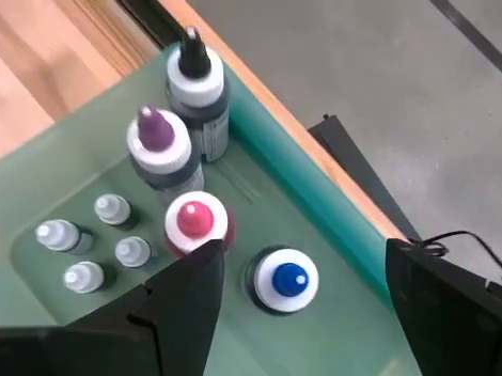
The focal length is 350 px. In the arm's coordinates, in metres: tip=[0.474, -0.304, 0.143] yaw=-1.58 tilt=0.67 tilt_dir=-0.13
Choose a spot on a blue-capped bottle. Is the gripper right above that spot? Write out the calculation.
Blue-capped bottle: at (286, 280)
Going straight down, the gripper lands at: (292, 265)
Error right in the image: about -0.002 m
Error up in the image: about -0.006 m
Image right, in the arm's axes = (cos(yaw), sin(yaw)) = (cos(-1.58), sin(-1.58)) = (-0.009, -1.000)
Image up, in the arm's axes = (-sin(yaw), cos(yaw)) = (1.000, -0.009)
Move = error right * image right + error up * image up = -0.002 * (-0.009, -1.000) + (-0.006) * (1.000, -0.009) = (-0.006, 0.002) m
Target = tip + move = (0.474, -0.304) + (-0.006, 0.002) = (0.468, -0.302) m
Distance to move = sqrt((-0.006)^2 + 0.002^2) = 0.006 m
Lined up (within 0.02 m)? 0.006 < 0.02, so yes
